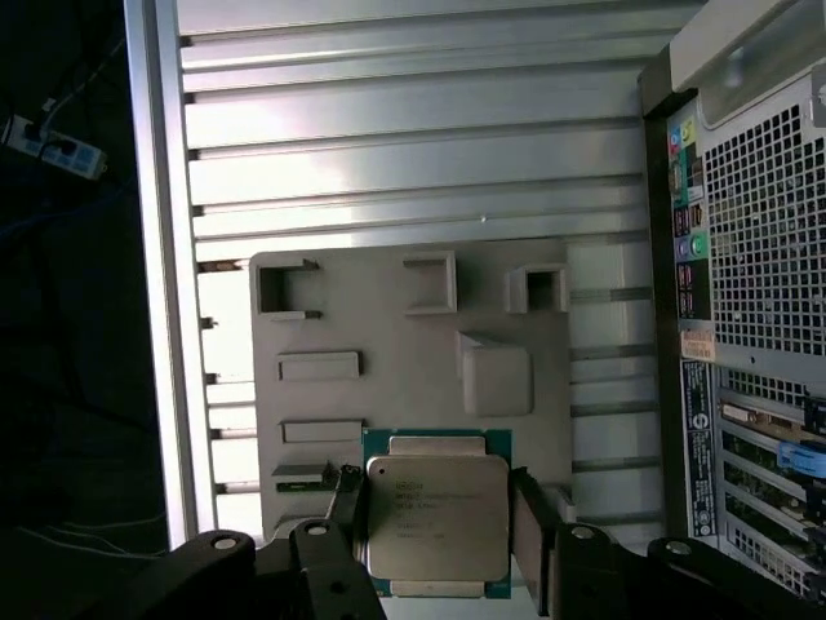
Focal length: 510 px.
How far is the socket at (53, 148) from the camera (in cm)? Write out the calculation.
Actual size ≈ 7.6 cm
Edges: (48, 163), (60, 133)
Size in pixels = √((60 - 48)² + (163 - 133)²) = 32 px
Depth = focal length × actual size / size in pixels = 510 × 7.6 / 32 = 121.1 cm
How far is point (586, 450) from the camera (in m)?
0.358
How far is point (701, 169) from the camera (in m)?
0.297
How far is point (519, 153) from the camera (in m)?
0.353
